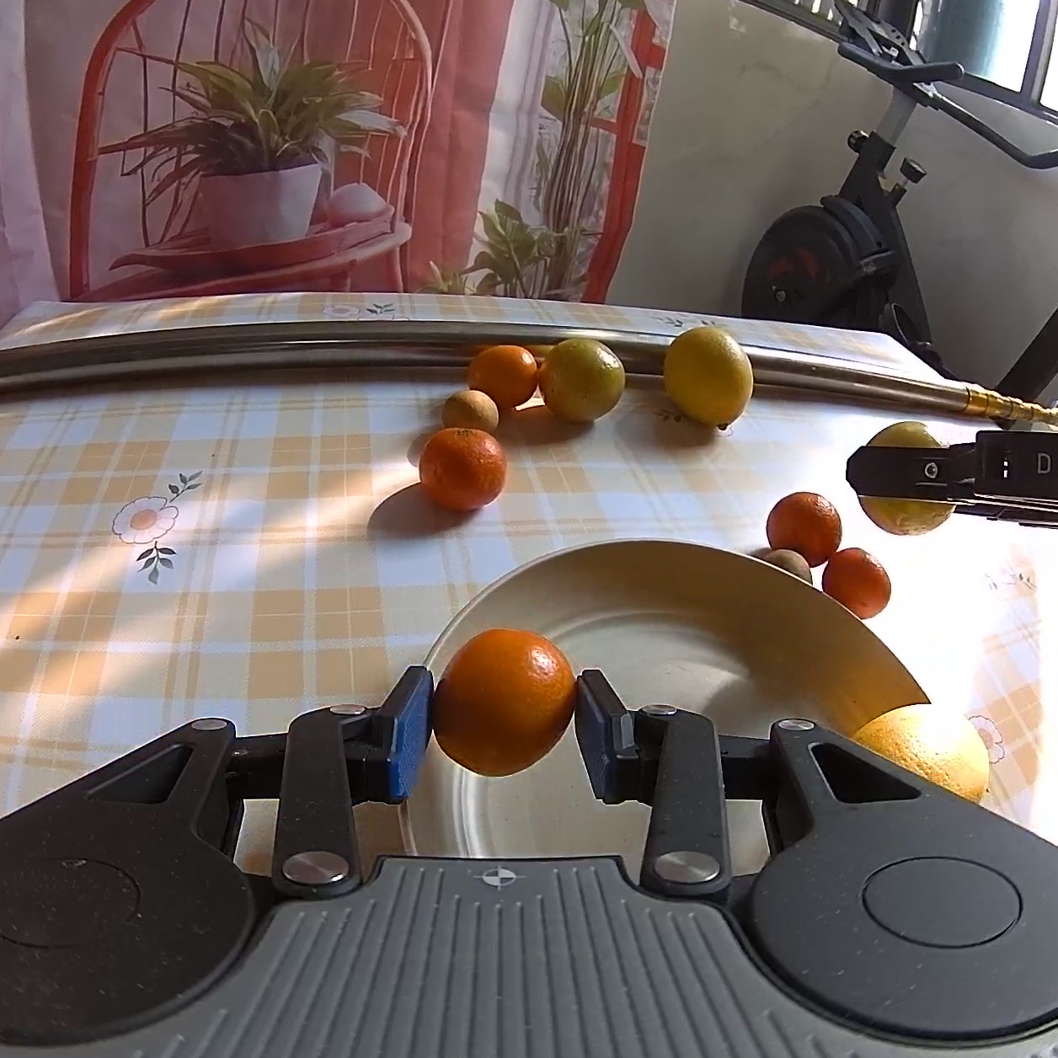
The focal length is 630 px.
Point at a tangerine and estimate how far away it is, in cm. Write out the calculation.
Location: (504, 694)
Edges: (462, 765), (544, 637)
Size in pixels = √((544 - 462)² + (765 - 637)²) = 152 px
True size ≈ 3.6 cm
Depth = focal length × true size / size in pixels = 630 × 3.6 / 152 = 14.9 cm
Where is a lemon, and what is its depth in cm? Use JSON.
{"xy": [706, 367], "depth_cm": 34.3}
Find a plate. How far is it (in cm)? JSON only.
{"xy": [729, 638], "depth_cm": 23.5}
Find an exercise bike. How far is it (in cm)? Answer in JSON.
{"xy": [832, 264], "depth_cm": 110.7}
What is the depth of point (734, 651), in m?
0.232
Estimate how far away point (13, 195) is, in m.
0.356
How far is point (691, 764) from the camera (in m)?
0.085
